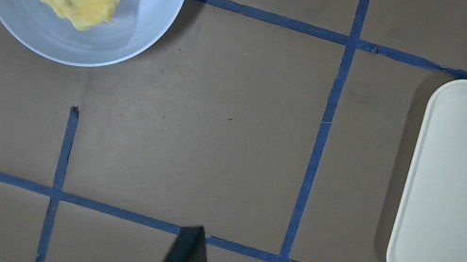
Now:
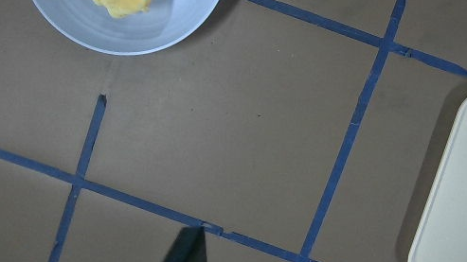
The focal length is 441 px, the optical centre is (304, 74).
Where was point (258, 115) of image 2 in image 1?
[229, 119]
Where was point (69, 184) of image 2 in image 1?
[47, 197]
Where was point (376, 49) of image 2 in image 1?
[343, 47]
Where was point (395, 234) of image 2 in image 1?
[373, 229]
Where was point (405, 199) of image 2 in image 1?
[381, 194]
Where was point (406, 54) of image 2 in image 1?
[373, 50]
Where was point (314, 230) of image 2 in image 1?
[292, 230]
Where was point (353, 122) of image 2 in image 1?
[324, 121]
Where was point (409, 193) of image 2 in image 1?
[384, 188]
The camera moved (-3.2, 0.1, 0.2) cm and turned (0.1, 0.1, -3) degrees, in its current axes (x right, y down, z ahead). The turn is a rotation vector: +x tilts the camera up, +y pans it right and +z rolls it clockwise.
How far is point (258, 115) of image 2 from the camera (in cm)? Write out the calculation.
Same point in image 1: (229, 119)
Lens distortion: small
Corrected for the turn = (229, 119) rotated by (-0.1, -0.1, 3) degrees = (226, 116)
Disparity in x = 226 - 258 = -32 px
Pixels from centre = 226 - 304 = -78 px
Depth = (focal length * move right - pixels from centre * move ahead) / disparity = (441 * (-3.2) - (-78) * 0.2) / (-32) = (-1411.2 - (-15.6)) / (-32) = -1395.6 / (-32) = 43.6 cm
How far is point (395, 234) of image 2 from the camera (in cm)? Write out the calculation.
Same point in image 1: (373, 229)
Lens distortion: small
Corrected for the turn = (373, 229) rotated by (-0.1, -0.1, 3) degrees = (364, 233)
Disparity in x = 364 - 395 = -31 px
Pixels from centre = 364 - 304 = 60 px
Depth = (focal length * move right - pixels from centre * move ahead) / disparity = (441 * (-3.2) - 60 * 0.2) / (-31) = (-1411.2 - 12) / (-31) = -1423.2 / (-31) = 45.9 cm
